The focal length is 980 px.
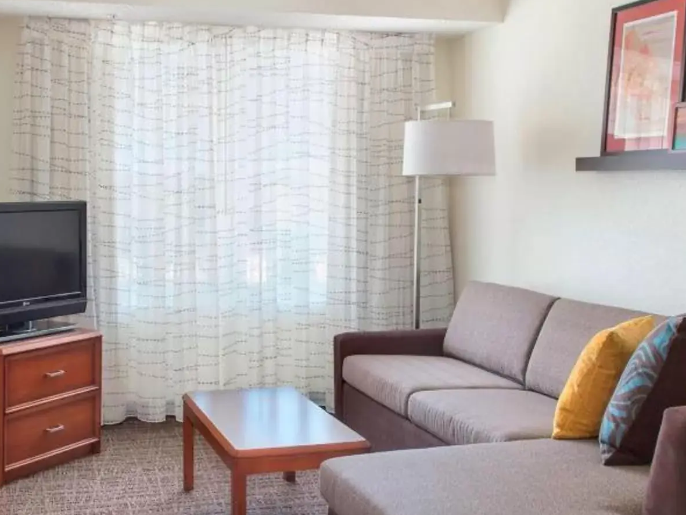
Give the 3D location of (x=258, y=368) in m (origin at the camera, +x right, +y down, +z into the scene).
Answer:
(-0.48, 0.63, 5.45)

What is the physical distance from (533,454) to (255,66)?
314 centimetres

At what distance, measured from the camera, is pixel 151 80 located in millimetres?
5177

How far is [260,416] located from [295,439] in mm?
400

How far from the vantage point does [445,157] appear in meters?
4.79

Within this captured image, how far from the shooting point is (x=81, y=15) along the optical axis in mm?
4898

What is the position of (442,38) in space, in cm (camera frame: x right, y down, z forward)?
(56, -125, 578)

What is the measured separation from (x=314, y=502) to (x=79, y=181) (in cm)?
219

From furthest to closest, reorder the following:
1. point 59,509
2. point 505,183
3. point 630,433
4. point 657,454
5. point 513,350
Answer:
point 505,183, point 513,350, point 59,509, point 630,433, point 657,454

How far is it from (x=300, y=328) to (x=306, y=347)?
117 mm

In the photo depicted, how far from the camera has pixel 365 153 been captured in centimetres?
558

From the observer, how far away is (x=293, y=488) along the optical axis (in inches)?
160

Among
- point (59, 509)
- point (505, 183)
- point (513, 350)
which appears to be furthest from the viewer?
point (505, 183)

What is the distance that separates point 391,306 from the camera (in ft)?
18.6

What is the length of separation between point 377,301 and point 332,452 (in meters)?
2.49

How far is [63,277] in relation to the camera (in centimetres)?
460

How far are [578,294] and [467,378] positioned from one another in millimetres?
707

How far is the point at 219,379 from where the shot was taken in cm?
534

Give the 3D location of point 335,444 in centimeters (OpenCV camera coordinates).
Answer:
(-3, 62, 322)

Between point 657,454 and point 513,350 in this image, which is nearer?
point 657,454

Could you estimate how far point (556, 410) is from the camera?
3.47 m

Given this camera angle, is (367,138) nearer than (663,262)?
No
